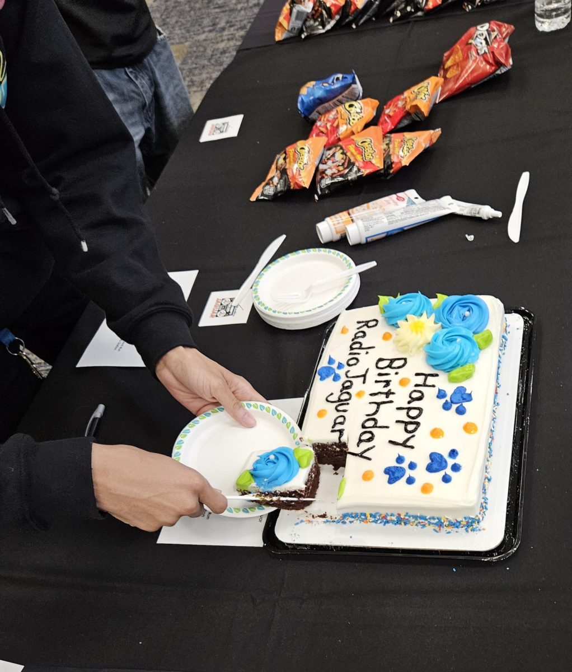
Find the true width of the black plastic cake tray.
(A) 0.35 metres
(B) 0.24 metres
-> A
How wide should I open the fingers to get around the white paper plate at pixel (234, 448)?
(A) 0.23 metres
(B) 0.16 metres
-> B
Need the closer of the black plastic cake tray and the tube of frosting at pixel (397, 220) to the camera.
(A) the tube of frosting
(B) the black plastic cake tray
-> B
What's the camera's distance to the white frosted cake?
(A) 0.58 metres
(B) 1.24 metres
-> B
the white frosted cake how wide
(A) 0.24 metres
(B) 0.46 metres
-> A
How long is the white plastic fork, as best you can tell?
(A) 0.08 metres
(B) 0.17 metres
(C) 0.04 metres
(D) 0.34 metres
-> B
